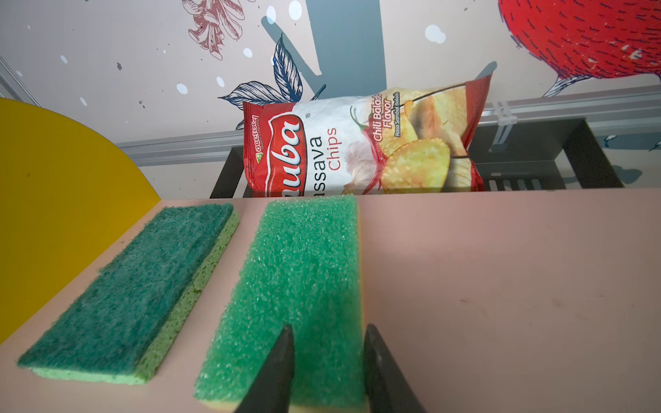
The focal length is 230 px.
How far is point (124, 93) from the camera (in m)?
0.382
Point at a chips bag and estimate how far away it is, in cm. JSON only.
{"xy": [389, 142], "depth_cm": 22.5}
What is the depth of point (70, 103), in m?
0.410
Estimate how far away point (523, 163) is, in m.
0.267
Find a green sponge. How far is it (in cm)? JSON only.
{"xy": [108, 340], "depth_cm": 11.7}
